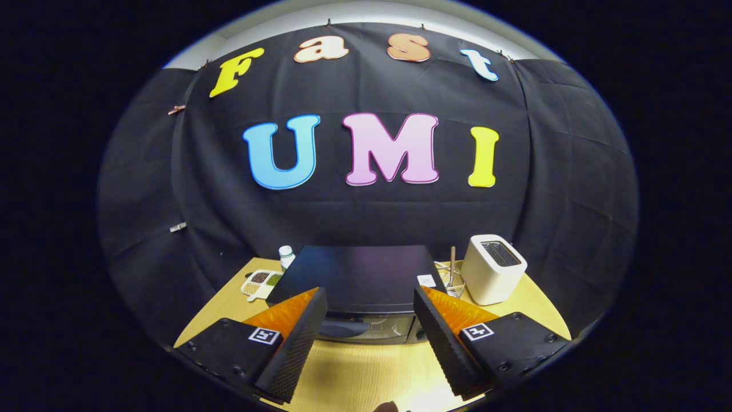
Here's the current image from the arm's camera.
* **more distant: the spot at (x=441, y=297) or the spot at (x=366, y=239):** spot at (x=366, y=239)
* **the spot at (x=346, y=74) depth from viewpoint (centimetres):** 51.8
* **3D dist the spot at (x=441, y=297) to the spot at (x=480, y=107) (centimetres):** 84.1
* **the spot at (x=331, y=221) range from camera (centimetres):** 72.5
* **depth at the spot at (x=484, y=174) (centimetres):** 67.0
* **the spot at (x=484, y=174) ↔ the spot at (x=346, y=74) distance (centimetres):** 72.2
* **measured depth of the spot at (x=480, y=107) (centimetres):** 56.4
